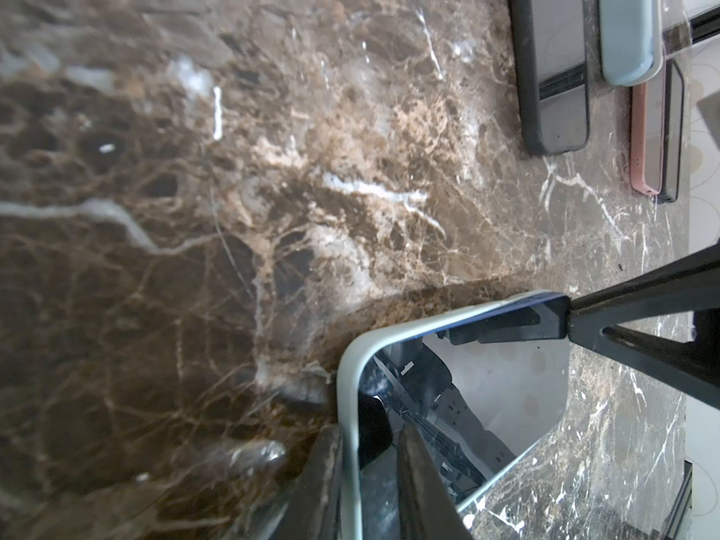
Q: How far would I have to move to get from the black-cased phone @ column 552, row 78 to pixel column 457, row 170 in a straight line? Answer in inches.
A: 3.7 inches.
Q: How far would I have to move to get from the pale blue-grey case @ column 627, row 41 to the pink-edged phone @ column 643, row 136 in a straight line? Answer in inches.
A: 3.9 inches.
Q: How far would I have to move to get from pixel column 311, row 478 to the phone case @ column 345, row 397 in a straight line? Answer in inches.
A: 0.9 inches.
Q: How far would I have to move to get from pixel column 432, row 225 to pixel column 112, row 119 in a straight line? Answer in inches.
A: 4.1 inches.
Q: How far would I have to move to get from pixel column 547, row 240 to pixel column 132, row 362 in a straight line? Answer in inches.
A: 8.2 inches.
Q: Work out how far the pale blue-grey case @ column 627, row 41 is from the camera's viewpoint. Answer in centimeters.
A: 22.3 centimeters.
